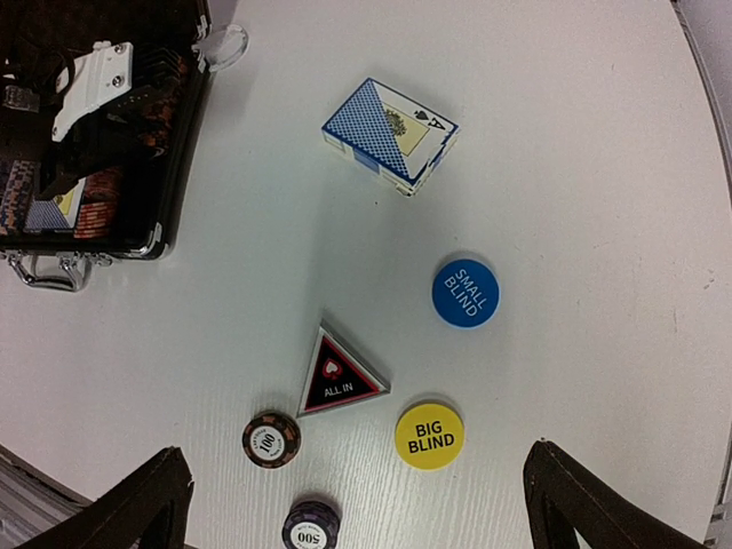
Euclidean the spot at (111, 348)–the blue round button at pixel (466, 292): 306 mm
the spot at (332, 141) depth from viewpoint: 308 mm
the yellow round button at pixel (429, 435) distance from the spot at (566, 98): 320 mm
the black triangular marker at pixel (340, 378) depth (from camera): 274 mm
